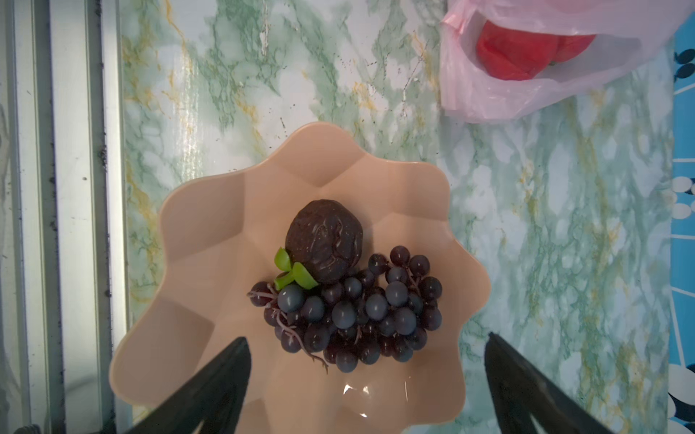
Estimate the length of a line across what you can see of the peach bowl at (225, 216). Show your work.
Physical span ≈ 23.0 cm
Edge pixels: (163, 245), (461, 326)
Apparent span = √((461 - 163)² + (326 - 245)²) = 309 px
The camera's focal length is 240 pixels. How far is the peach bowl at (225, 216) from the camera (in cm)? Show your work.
Depth = focal length × physical span / apparent span = 240 × 23.0 / 309 = 17.9 cm
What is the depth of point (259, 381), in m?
0.195
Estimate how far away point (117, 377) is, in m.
0.131
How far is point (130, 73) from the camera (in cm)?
18.7
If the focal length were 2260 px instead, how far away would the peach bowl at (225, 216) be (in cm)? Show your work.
Depth = focal length × physical span / apparent span = 2260 × 23.0 / 309 = 168.2 cm
